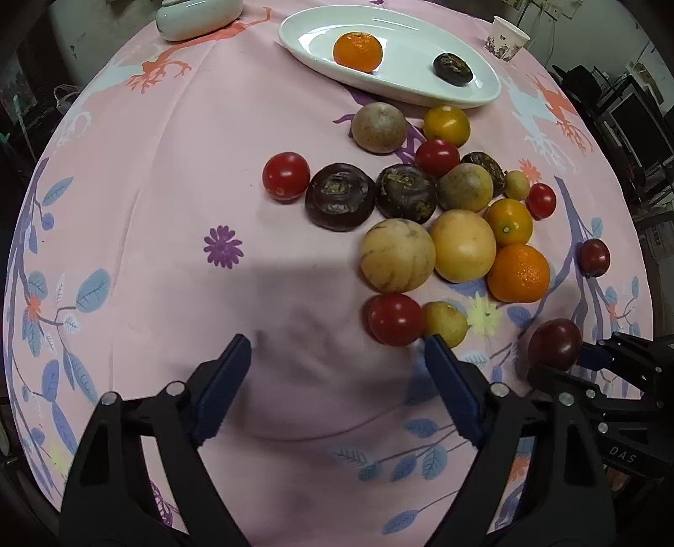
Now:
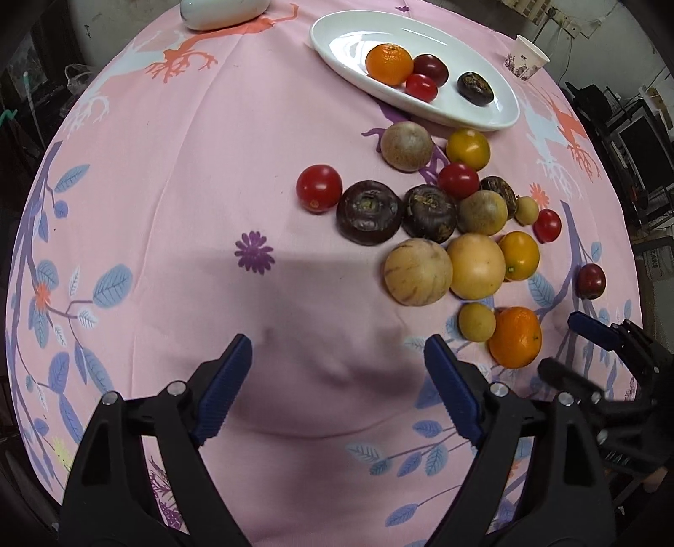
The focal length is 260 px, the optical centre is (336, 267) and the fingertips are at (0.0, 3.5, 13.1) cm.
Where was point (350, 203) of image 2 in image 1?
[318, 187]
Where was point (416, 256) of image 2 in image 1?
[391, 236]
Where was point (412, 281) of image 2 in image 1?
[389, 264]
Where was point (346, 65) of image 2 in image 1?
[315, 56]
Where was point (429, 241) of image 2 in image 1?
[405, 220]
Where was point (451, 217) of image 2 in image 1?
[430, 194]
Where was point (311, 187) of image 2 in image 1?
[276, 175]
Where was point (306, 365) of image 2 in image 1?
[281, 361]
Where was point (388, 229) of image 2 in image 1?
[360, 211]
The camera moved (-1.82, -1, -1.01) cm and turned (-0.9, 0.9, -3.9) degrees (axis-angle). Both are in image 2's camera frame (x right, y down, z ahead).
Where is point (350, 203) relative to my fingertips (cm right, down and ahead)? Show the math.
In image 1: (318, 187)
Lens distortion: small
With the camera's turn undone = (318, 187) rotated by (0.9, -0.9, 3.9) degrees = (319, 181)
Disparity in x = 319 - 350 = -31 px
Pixels from centre = 319 - 336 = -17 px
Depth = (focal length × move right - pixels from centre × move ahead) / disparity = (260 × (-1.82) - (-17) × (-1.01)) / (-31) = (-473.2 - 17.17) / (-31) = -490.37 / (-31) = 15.8 cm
Right of the camera = (x - centre x) × depth / focal length = (350 - 336) × 15.8 / 260 = 0.9 cm
Down from the camera = (y - centre y) × depth / focal length = (203 - 267) × 15.8 / 260 = -3.9 cm
From the fingertips = (right, down, depth) - fingertips = (0.9, -3.9, 15.8) - (0.0, 3.5, 13.1) = (0.9, -7.4, 2.7) cm
Between the fingers? no
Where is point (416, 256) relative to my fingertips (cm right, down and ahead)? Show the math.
In image 1: (391, 236)
Lens distortion: too large to triangulate
Estimated depth ≈ 13.9 cm
Right of the camera = (x - centre x) × depth / focal length = (416 - 336) × 13.9 / 260 = 4.3 cm
Down from the camera = (y - centre y) × depth / focal length = (256 - 267) × 13.9 / 260 = -0.6 cm
From the fingertips = (right, down, depth) - fingertips = (4.3, -0.6, 13.9) - (0.0, 3.5, 13.1) = (4.3, -4.1, 0.8) cm
Between the fingers? no
